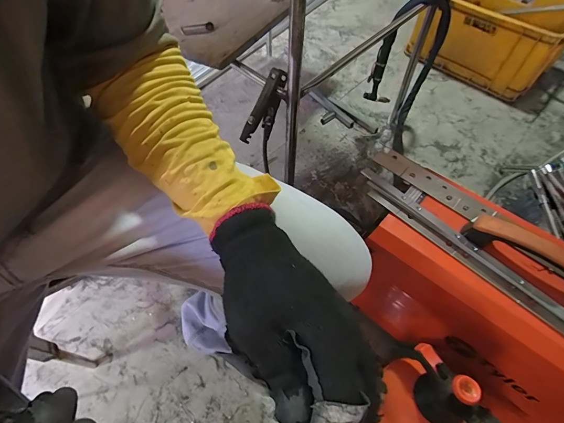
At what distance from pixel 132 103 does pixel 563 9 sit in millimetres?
1537

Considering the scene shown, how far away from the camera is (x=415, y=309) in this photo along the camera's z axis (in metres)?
0.581

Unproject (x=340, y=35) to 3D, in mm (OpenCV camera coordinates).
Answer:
(288, -878, 1612)

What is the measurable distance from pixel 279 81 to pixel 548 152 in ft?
3.532

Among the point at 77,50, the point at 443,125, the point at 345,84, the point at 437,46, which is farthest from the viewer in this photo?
the point at 345,84

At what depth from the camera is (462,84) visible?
53.79 inches

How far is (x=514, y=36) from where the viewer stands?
1.153 m

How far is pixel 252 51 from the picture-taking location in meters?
1.514

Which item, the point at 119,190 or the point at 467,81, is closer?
the point at 119,190

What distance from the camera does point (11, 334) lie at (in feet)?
1.014

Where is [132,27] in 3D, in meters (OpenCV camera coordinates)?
(-0.126, -0.155, 0.264)

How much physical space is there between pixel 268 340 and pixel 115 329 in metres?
0.718

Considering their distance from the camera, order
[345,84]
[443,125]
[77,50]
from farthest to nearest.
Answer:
[345,84]
[443,125]
[77,50]

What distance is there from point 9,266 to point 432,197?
1.922ft

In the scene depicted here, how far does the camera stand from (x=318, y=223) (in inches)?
14.05

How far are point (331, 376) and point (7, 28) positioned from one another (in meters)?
0.276

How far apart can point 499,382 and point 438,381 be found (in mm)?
182

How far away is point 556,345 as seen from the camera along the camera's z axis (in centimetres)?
43.8

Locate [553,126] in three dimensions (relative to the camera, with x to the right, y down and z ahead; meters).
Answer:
(1.014, -0.317, 1.235)

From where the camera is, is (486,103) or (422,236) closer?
(422,236)

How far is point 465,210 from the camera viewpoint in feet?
1.769

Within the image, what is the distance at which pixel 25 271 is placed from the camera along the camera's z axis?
0.292m

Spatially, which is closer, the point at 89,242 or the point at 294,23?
the point at 89,242
